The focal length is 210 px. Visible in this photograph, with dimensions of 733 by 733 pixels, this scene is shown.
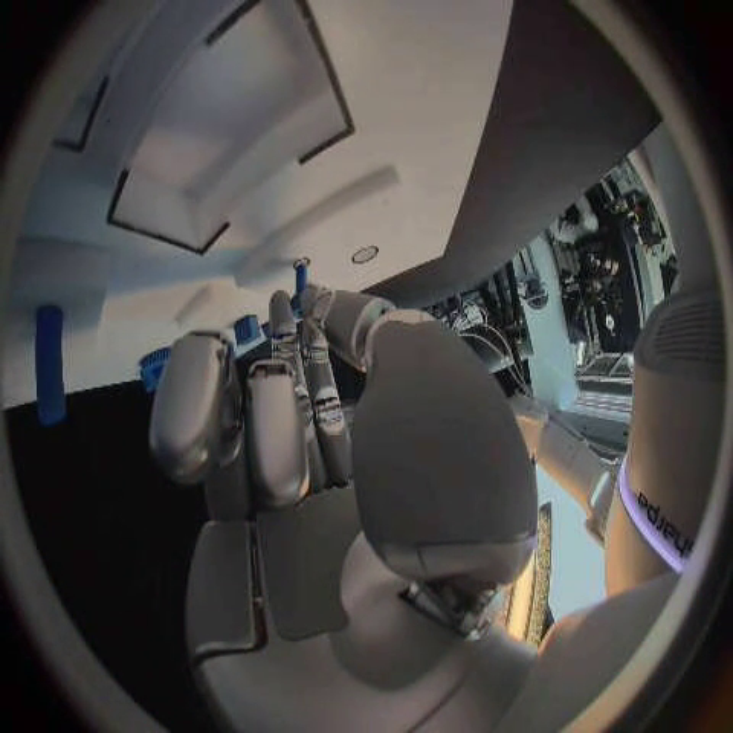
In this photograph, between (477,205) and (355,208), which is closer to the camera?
(355,208)

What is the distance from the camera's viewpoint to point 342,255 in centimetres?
14.5

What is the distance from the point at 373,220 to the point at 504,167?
10.1 centimetres

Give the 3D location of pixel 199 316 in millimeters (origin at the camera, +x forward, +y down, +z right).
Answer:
(134, -32, -131)

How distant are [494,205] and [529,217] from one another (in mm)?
101

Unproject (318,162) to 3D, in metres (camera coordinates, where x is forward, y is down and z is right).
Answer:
(0.068, -0.067, -0.018)

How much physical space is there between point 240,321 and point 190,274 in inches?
3.15

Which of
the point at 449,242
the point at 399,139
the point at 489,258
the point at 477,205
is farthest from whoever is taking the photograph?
the point at 489,258

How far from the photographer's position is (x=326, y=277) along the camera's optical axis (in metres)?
0.169

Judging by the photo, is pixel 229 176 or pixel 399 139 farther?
pixel 399 139

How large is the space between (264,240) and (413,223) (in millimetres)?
109

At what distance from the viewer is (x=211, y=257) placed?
0.290ft

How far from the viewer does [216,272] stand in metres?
0.102

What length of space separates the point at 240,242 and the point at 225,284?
0.038 meters

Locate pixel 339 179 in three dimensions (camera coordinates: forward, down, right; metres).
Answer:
(0.081, -0.070, -0.010)

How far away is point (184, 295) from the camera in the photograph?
10.1 centimetres

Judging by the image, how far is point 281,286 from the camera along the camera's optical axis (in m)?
0.151

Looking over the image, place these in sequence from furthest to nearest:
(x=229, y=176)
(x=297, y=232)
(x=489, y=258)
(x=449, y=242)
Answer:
(x=489, y=258) → (x=449, y=242) → (x=297, y=232) → (x=229, y=176)

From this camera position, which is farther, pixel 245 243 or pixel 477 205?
pixel 477 205

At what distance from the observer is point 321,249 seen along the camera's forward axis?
12.5cm

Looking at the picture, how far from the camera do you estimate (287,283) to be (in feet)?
0.494

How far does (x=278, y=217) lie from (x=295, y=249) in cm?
2.6

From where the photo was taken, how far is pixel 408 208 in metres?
0.122
